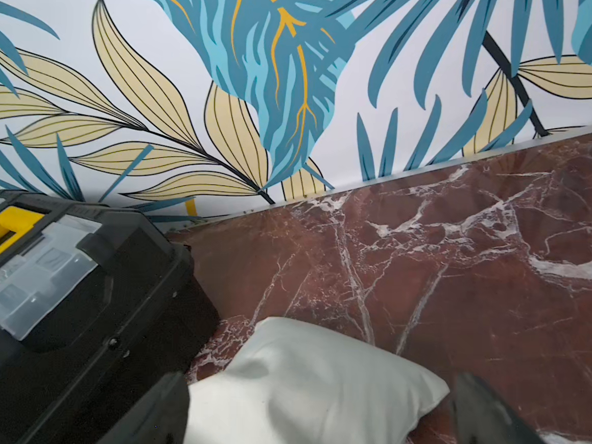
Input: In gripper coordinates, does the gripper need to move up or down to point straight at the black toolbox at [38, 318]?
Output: Down.
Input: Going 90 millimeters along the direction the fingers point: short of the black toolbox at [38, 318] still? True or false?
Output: True.
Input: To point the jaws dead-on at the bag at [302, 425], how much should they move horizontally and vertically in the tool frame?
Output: Left by 11 millimeters, down by 138 millimeters.
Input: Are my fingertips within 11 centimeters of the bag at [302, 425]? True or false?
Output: False.
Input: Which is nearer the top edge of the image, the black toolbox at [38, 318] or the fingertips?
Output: The black toolbox at [38, 318].
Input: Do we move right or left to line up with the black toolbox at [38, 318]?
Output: Left.
